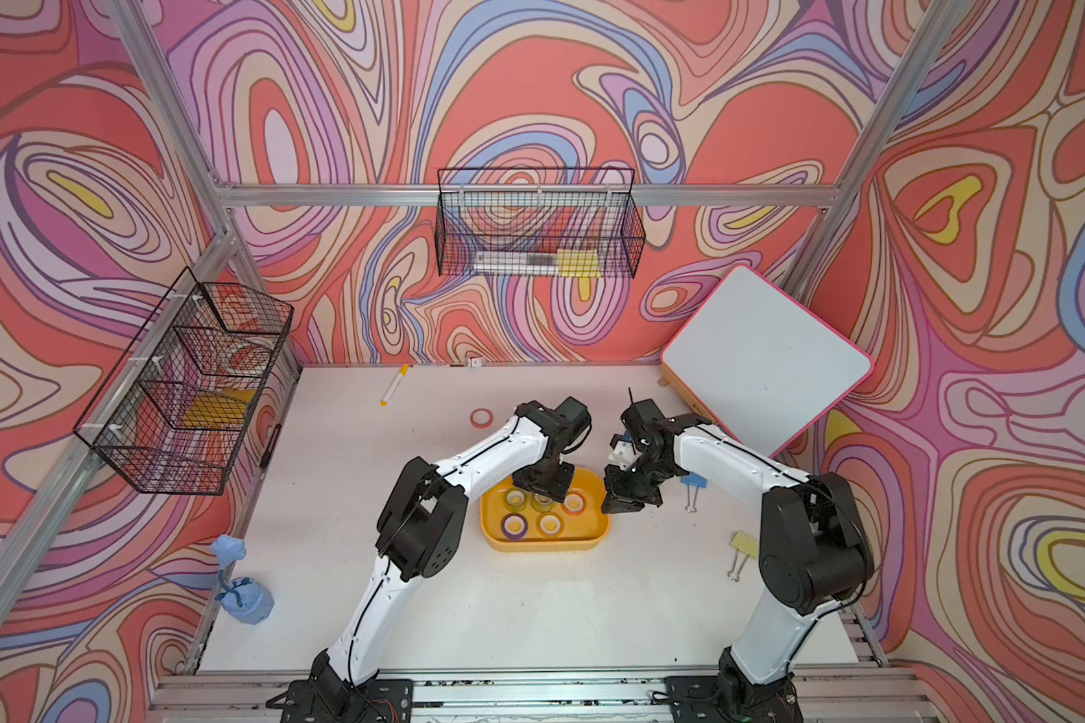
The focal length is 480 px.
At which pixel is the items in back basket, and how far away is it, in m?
(498, 263), 0.833 m
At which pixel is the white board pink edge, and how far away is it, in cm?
(769, 373), 96.5 cm
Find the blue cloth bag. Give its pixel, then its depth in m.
(246, 601), 0.777 m
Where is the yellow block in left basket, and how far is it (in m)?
(225, 408), 0.726 m
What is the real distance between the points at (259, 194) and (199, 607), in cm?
78.0
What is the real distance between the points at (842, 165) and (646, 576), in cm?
84.2
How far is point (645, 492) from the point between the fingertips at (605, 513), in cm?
12.6
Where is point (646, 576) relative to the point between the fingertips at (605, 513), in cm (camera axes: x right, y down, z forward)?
7.4, 11.5, -1.6
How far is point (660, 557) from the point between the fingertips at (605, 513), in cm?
13.9
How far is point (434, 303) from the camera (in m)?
1.128
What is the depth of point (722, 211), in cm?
96.4
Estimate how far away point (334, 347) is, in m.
1.220
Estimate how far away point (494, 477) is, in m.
0.624
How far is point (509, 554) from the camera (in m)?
0.908
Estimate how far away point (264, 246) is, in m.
1.003
